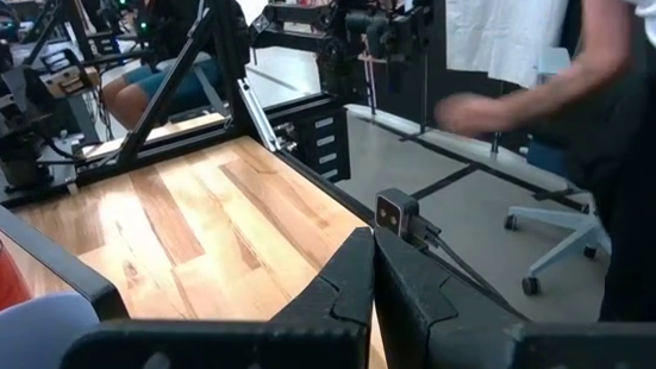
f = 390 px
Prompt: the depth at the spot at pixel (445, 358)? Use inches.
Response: 2.1 in

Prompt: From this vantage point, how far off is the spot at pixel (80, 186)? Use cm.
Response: 65.1 cm

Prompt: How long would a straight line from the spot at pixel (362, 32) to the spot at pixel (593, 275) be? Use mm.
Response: 1238 mm

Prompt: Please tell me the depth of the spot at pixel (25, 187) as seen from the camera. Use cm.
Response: 61.6 cm

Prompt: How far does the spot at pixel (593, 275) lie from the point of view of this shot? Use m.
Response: 1.352 m

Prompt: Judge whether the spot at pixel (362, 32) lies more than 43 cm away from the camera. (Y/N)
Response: Y

